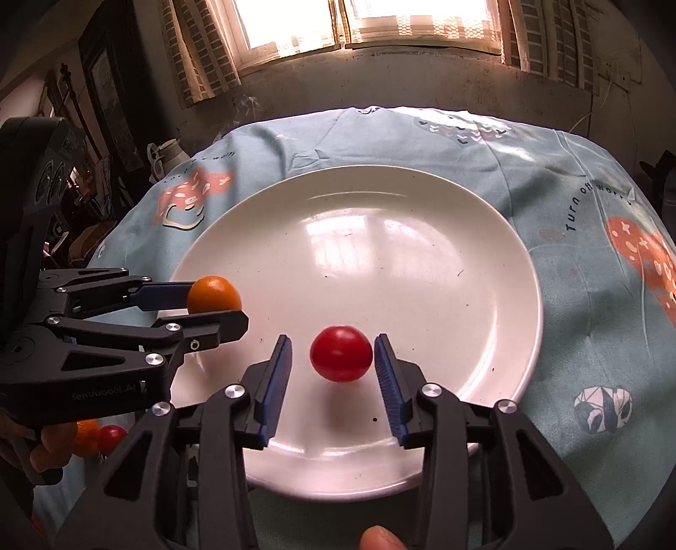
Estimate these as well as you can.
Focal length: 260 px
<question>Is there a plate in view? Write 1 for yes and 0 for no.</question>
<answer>1</answer>
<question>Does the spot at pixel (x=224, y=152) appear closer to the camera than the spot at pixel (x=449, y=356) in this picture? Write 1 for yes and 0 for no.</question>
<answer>0</answer>
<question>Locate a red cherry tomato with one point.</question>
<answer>(x=341, y=353)</answer>
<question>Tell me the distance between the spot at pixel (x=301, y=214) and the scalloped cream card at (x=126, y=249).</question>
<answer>I can't answer that: there isn't a scalloped cream card in the photo.</answer>
